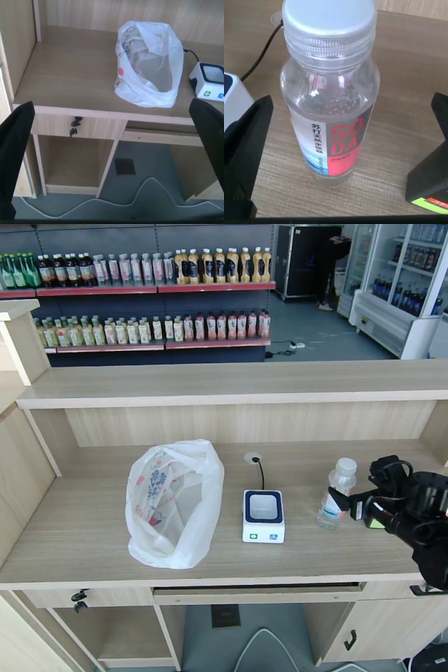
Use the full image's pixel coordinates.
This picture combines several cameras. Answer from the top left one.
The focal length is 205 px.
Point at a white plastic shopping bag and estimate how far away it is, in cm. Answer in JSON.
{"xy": [148, 62], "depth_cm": 64.6}
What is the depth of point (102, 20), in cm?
75.4
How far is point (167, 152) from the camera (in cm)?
119.2
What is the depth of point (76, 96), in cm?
54.2
